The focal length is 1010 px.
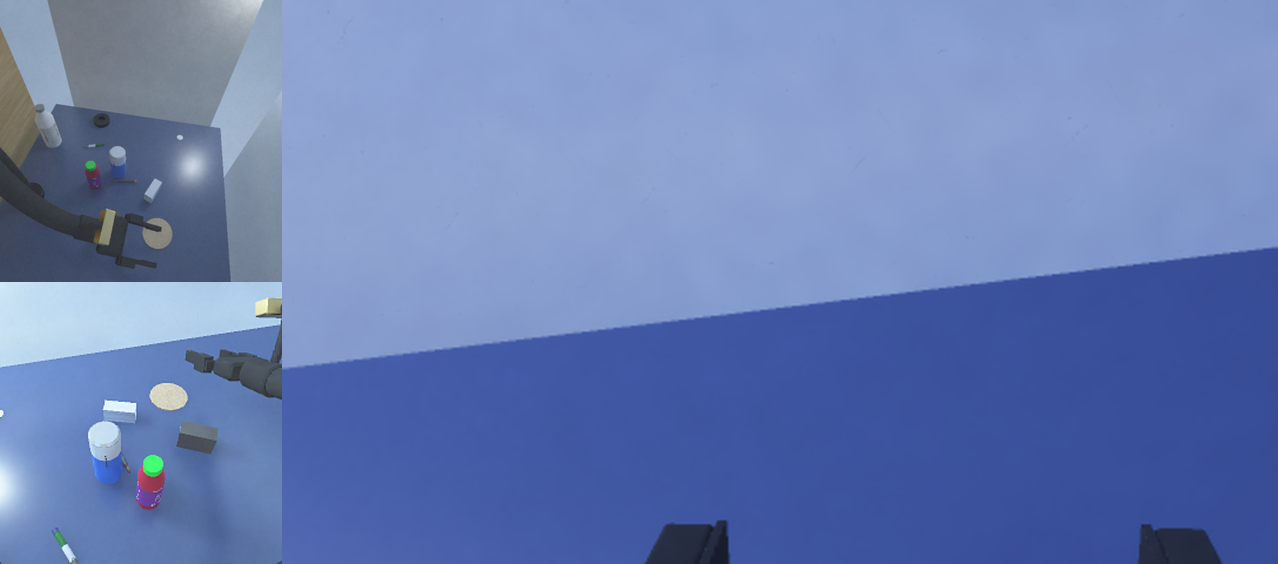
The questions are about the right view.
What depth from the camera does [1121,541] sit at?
1.020ft

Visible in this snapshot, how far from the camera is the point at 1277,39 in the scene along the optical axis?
0.495 meters

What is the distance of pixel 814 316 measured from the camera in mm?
433

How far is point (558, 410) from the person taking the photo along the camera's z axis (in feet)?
1.401

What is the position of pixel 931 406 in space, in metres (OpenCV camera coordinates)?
(0.057, 0.047, 0.376)

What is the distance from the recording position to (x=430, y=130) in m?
0.587

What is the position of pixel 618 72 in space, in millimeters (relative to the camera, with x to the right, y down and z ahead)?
(-83, -110, 550)

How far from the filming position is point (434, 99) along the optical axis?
22.60 inches

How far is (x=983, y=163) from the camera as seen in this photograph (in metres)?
0.561

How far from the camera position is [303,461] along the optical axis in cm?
44.1

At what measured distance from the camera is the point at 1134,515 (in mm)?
317

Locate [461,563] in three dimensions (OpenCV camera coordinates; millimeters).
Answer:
(-112, 100, 376)
